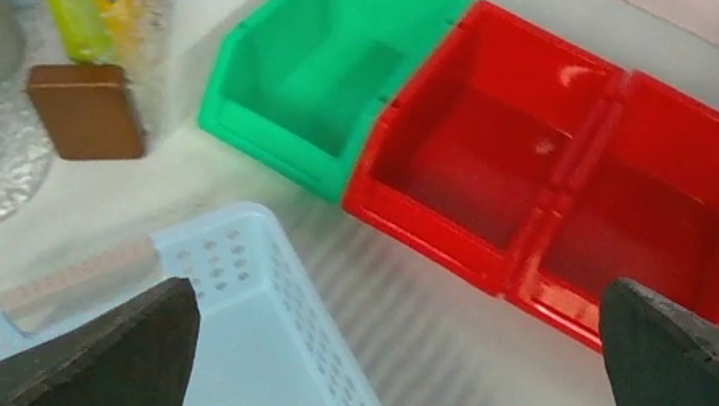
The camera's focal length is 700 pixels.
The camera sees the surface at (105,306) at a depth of 39 centimeters.
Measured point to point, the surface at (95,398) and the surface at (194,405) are 32 centimeters apart.
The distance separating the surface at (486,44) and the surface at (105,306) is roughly 32 centimeters.
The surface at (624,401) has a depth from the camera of 13 centimeters.
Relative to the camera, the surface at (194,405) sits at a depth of 41 centimeters.
